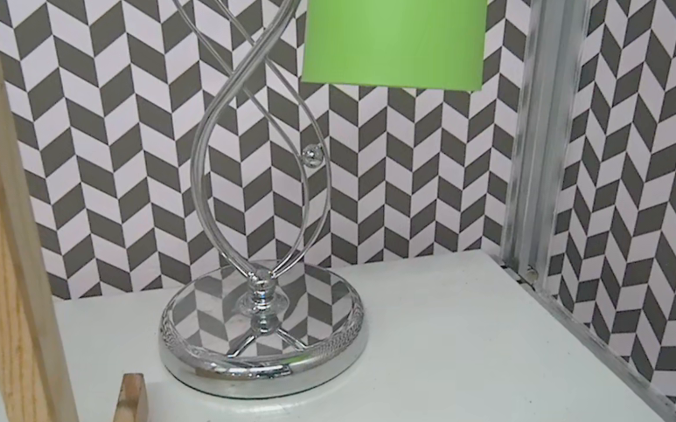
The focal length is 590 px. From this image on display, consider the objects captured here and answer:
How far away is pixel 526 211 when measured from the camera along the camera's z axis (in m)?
0.517

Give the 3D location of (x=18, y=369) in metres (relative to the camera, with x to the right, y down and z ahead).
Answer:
(-0.088, 0.041, 0.152)

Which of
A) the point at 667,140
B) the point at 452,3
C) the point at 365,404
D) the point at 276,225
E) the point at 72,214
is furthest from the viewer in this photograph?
the point at 276,225

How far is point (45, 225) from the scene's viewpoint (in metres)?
0.444

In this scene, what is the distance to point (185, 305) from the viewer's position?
383 mm

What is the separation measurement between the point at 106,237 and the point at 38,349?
32.5 cm

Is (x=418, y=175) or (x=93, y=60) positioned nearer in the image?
(x=93, y=60)

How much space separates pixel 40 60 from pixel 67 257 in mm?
141

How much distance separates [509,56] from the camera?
19.56 inches

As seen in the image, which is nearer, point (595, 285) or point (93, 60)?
point (93, 60)

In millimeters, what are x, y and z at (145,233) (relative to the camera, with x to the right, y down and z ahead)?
(-156, 19, 466)

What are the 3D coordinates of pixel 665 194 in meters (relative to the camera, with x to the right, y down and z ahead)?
(0.216, -0.008, 0.409)

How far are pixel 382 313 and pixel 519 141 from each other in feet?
0.632

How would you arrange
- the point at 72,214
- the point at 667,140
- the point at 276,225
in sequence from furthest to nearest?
the point at 276,225, the point at 72,214, the point at 667,140

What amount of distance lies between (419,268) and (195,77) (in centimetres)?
22.8

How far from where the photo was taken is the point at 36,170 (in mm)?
431

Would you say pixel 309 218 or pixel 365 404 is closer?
pixel 365 404

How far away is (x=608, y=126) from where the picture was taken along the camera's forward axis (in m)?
0.458

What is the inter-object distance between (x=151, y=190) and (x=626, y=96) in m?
0.354

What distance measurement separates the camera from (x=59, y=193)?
0.440 metres

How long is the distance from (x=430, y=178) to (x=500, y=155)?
64 millimetres

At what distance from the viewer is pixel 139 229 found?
46.3cm

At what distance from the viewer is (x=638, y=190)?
1.416 ft
